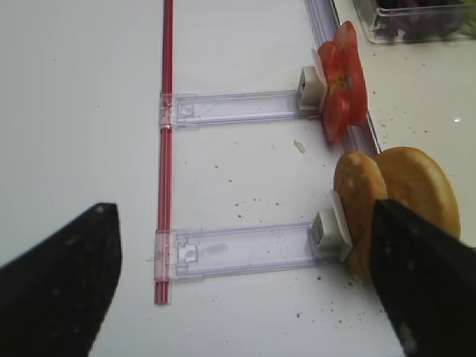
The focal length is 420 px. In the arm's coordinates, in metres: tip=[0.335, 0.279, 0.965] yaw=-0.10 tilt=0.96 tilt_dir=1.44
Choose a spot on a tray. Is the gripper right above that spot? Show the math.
Tray: pixel (442, 99)
Where the gripper would land: (230, 339)
Gap right in the picture ≈ 0.205 m
Gap up in the picture ≈ 0.210 m
Picture right, in the arm's axes = (cos(yaw), sin(yaw)) = (cos(-0.10), sin(-0.10)) = (0.995, -0.100)
Picture up, in the arm's axes = (-sin(yaw), cos(yaw)) = (0.100, 0.995)
Move = gap right × picture right + gap up × picture up = 0.205 × (0.995, -0.100) + 0.210 × (0.100, 0.995) = (0.225, 0.188) m
New position = tip + move = (0.335, 0.279) + (0.225, 0.188) = (0.560, 0.467) m
Length of the move = √(0.225² + 0.188²) = 0.293 m
Lined up (within 0.02 m)? 0.293 ≥ 0.02, so no
